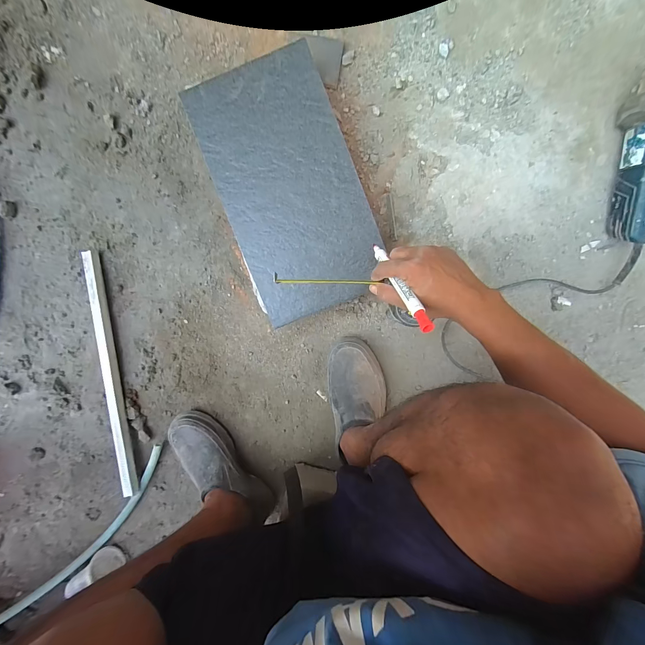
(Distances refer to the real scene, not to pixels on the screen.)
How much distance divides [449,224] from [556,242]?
0.197m

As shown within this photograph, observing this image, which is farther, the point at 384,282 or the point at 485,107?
the point at 485,107

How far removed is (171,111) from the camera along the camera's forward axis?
57.6cm

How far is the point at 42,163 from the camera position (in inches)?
23.33

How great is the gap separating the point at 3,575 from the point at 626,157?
4.736 ft

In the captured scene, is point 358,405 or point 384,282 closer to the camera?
point 384,282

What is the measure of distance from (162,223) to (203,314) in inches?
7.62

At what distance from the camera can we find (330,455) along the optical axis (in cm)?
62.7

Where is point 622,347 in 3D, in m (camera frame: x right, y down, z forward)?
(0.569, 0.048, 0.573)

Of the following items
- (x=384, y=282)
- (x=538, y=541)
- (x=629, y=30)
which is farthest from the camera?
(x=629, y=30)

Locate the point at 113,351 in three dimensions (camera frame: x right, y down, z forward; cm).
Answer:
(-41.1, 5.7, 59.5)

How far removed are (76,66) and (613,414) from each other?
3.228 ft

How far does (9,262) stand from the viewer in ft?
1.944

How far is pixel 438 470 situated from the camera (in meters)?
0.213

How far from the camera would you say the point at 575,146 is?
52.1cm

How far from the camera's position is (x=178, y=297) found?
600 millimetres

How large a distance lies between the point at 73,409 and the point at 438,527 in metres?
0.729

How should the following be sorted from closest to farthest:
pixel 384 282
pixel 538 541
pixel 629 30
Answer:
pixel 538 541
pixel 384 282
pixel 629 30

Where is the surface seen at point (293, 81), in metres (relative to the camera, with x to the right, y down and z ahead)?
(-0.045, -0.380, 0.476)

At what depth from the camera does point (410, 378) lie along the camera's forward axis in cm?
60.2

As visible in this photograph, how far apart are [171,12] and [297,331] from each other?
0.636 metres

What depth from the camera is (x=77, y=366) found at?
616 mm
